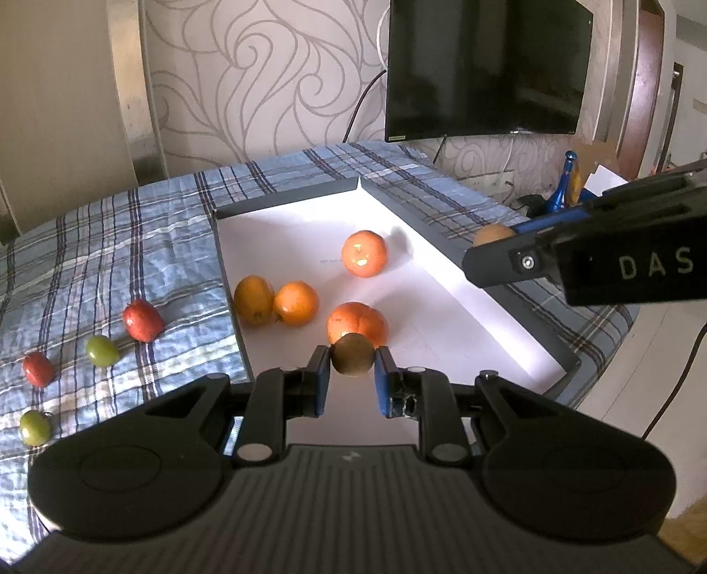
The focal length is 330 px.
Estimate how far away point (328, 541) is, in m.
0.037
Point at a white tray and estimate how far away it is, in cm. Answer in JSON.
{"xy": [309, 220], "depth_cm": 35.5}
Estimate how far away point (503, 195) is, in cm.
109.3
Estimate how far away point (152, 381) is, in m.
0.202
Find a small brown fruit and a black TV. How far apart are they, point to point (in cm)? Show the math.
Small brown fruit: at (353, 360), depth ≈ 14.6 cm
Black TV: at (486, 66), depth ≈ 64.8 cm
Offset across the image ≈ 65.1 cm
Depth offset = 64.8 - 14.6 = 50.2 cm
Straight-line distance = sqrt(offset across the image^2 + depth offset^2) = sqrt(65.1^2 + 50.2^2) = 82.2 cm
